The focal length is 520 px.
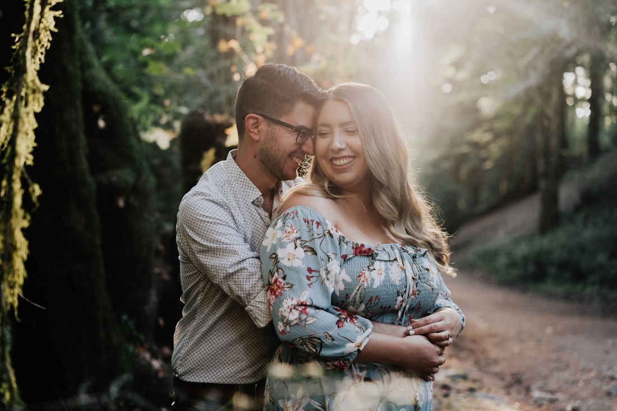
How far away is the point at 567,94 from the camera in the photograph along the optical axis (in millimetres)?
15250

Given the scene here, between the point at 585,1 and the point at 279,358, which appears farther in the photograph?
the point at 585,1

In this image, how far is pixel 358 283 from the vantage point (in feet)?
7.51

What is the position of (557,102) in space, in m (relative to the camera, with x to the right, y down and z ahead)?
(7.25, -2.99, 15.05)

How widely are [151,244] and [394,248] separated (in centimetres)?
318

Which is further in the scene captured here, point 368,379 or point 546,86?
point 546,86

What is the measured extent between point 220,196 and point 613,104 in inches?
378

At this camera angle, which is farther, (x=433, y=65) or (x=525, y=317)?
(x=433, y=65)

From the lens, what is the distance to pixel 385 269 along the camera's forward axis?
2361 mm

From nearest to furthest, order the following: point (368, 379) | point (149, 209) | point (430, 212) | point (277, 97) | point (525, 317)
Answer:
point (368, 379)
point (277, 97)
point (430, 212)
point (149, 209)
point (525, 317)

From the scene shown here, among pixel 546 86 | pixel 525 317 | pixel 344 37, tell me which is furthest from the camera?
pixel 546 86

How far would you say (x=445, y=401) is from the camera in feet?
18.9

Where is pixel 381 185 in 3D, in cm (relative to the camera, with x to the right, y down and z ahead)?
(39, -10, 275)

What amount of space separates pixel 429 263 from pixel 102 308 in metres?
2.48

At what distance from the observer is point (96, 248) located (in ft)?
12.5

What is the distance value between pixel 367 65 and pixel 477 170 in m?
21.6

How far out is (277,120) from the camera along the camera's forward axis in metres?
2.80

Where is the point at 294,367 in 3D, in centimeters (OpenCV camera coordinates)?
(-6, 72, 231)

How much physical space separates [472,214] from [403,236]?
1061 inches

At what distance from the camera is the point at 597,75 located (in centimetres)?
1068

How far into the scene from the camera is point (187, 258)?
2.59 meters

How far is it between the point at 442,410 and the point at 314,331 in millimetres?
3955

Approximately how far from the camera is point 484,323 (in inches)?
396
